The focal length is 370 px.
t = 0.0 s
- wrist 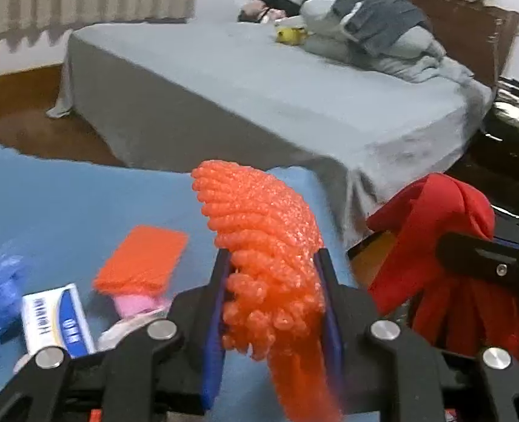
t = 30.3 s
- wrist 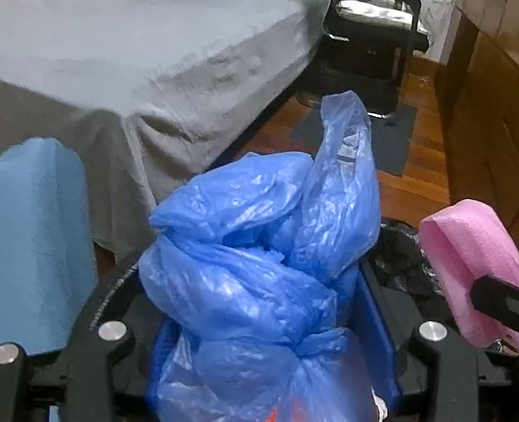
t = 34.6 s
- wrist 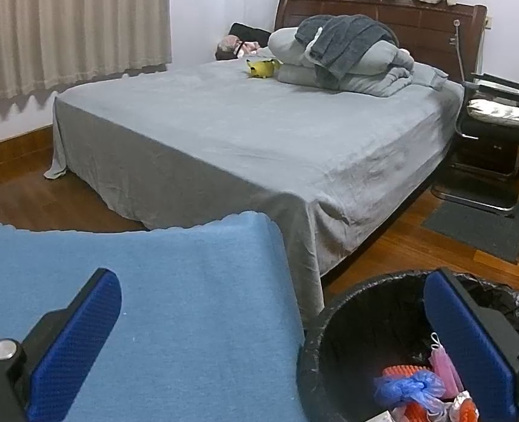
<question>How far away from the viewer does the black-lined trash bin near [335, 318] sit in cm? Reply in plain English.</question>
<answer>That's 46 centimetres.</answer>
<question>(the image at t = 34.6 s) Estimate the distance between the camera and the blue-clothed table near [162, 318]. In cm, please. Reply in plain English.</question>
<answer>About 47 centimetres.</answer>
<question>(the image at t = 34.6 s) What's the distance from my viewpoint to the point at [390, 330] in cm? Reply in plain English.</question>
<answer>I'd estimate 52 centimetres.</answer>
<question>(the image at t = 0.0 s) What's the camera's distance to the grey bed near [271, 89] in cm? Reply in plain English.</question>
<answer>That's 111 centimetres.</answer>
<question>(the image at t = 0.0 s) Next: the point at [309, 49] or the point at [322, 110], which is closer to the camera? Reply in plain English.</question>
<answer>The point at [322, 110] is nearer the lens.</answer>
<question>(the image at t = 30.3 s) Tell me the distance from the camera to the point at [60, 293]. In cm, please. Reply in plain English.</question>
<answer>The camera is 29 centimetres from the point at [60, 293].</answer>
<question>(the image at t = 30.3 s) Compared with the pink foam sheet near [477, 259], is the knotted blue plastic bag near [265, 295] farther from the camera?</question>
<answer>no</answer>
